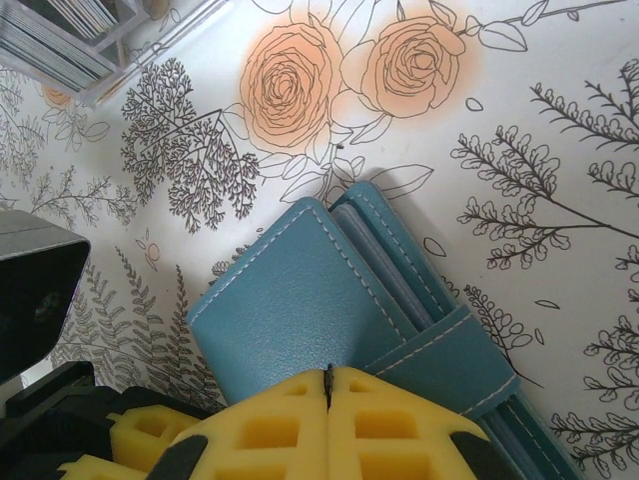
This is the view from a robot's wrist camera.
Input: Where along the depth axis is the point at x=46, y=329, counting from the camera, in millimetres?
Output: 114mm
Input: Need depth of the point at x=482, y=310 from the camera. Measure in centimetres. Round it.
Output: 10cm
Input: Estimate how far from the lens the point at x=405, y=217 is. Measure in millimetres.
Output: 107mm
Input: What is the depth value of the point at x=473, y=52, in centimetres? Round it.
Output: 10cm
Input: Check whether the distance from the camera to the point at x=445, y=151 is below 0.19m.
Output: yes
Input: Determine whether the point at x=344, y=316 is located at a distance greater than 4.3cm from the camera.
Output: yes
